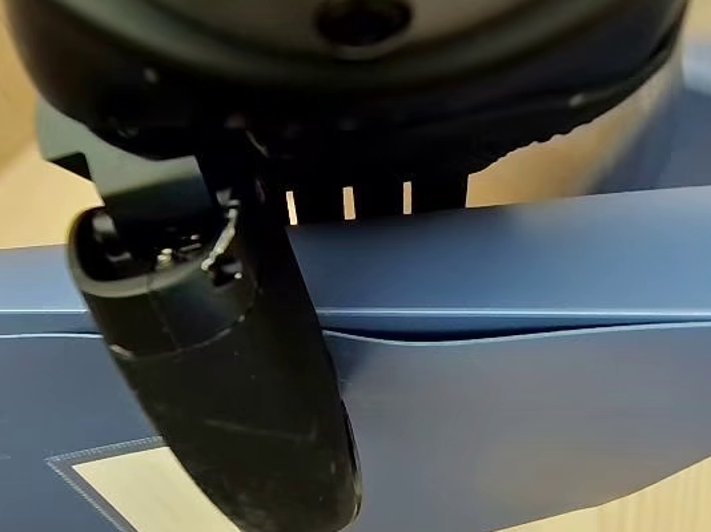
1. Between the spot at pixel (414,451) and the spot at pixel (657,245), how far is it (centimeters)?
7.3 cm or so.
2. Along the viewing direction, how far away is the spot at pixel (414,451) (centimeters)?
Looks like 10.8 cm.
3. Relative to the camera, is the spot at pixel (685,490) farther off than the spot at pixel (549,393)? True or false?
true
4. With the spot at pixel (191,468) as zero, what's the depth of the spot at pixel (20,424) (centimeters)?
The spot at pixel (20,424) is 2.3 cm farther back.
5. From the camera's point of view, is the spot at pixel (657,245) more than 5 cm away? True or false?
true
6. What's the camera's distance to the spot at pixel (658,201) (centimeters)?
Close to 8.8 cm.
